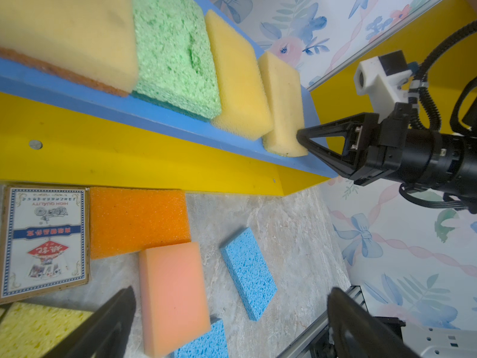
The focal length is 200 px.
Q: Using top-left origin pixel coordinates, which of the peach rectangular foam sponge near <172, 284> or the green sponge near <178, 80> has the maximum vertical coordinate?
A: The peach rectangular foam sponge
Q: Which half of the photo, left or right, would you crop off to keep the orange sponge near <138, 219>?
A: Right
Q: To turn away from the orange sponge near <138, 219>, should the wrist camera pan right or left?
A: Right
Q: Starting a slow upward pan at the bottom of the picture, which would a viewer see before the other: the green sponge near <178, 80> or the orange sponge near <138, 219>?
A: The orange sponge
